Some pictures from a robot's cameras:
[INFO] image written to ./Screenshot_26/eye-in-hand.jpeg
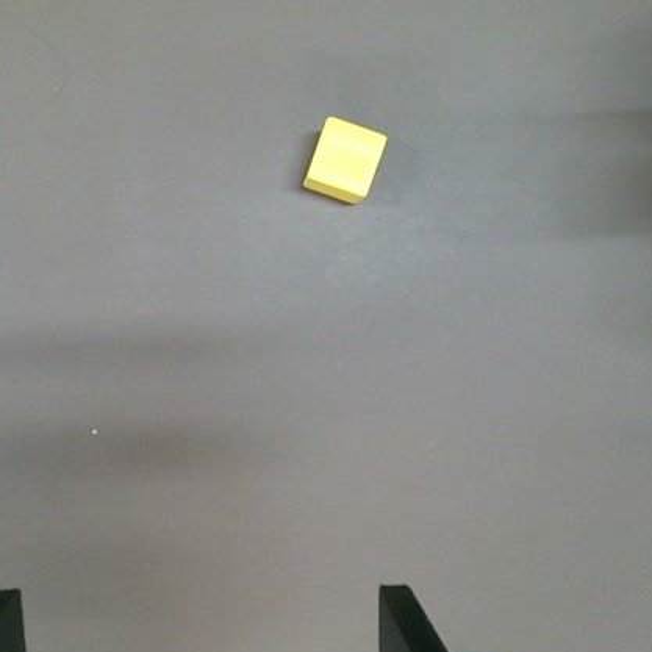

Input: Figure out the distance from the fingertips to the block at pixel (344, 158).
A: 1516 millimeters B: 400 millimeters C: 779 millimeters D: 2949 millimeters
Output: B: 400 millimeters
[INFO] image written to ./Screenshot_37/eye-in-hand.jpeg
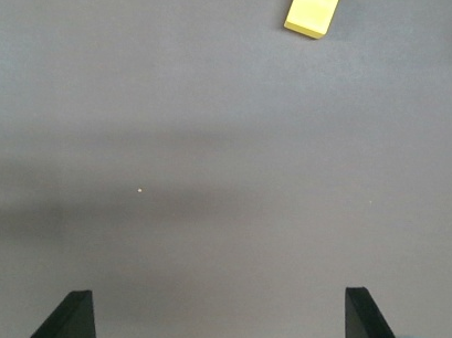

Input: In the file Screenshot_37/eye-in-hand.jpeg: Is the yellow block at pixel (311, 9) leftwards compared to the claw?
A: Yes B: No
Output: B: No
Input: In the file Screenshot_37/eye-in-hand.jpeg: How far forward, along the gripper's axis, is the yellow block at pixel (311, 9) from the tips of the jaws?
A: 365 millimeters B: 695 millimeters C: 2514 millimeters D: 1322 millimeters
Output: A: 365 millimeters
